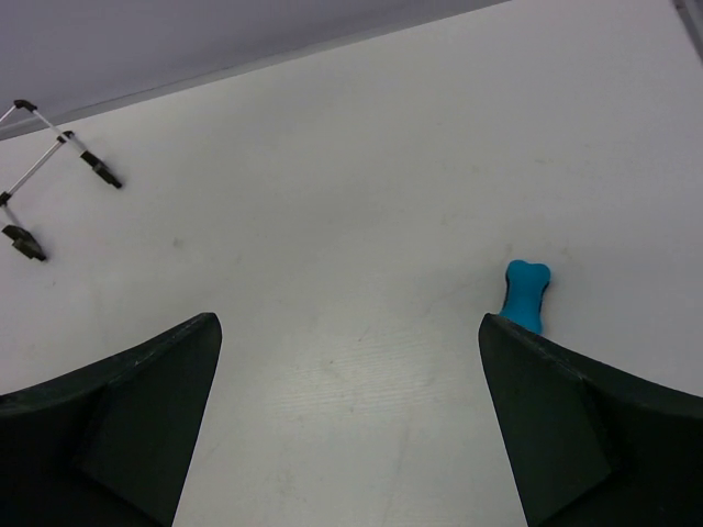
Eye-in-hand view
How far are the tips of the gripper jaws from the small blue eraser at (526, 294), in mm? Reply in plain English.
The Euclidean distance from the gripper fingertips to the small blue eraser at (526, 294) is 288 mm.

